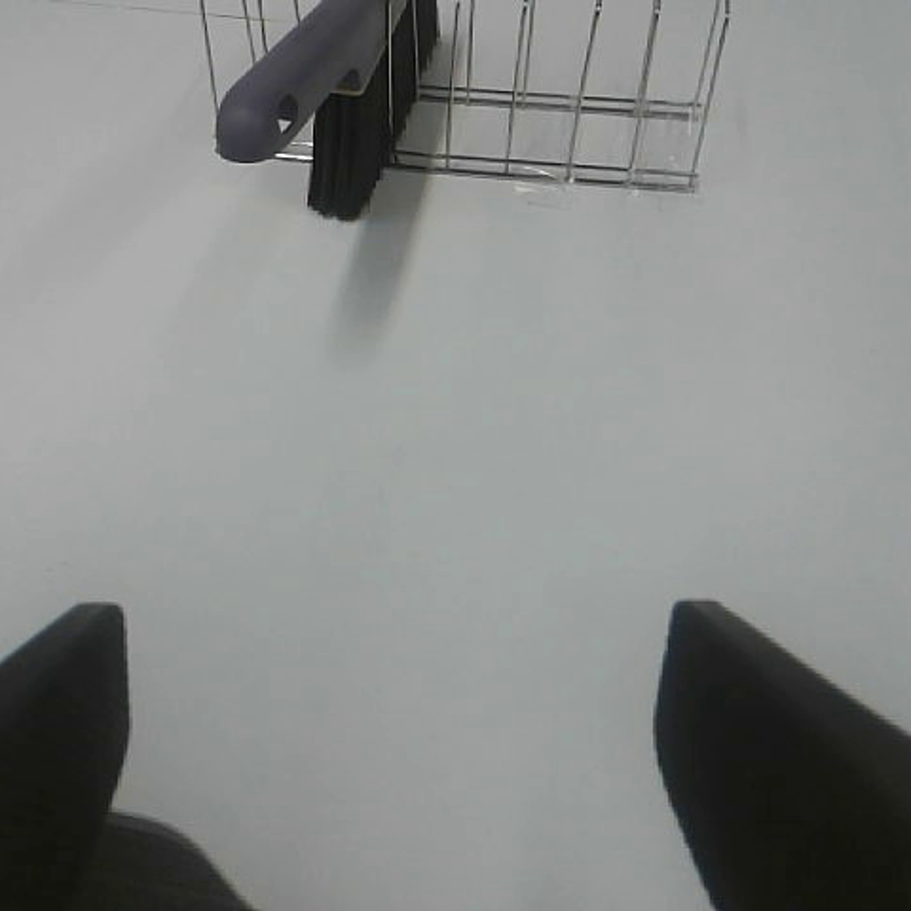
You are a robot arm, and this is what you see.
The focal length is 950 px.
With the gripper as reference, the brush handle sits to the left.
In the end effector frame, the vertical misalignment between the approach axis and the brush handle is 8 cm up.
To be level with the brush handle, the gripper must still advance 38 cm.
